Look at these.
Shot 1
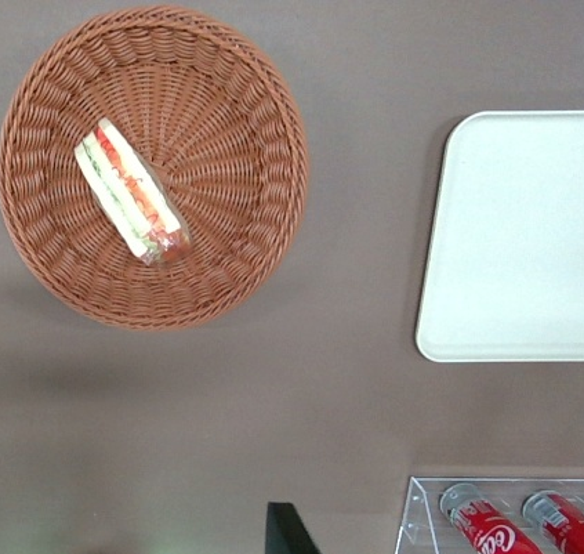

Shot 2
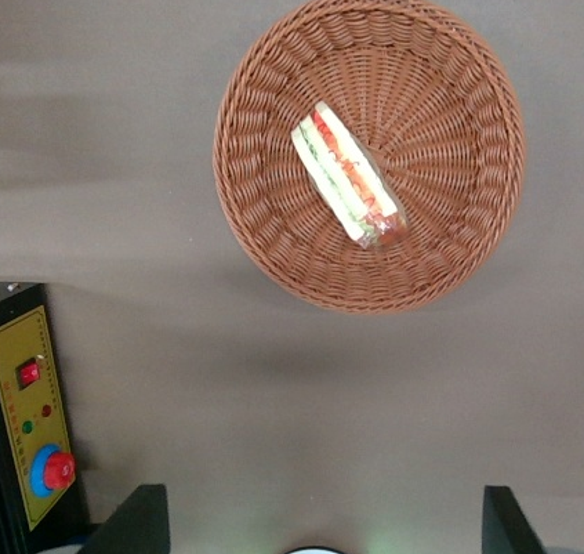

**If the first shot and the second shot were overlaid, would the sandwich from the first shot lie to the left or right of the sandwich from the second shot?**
left

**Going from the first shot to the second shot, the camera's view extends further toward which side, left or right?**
left

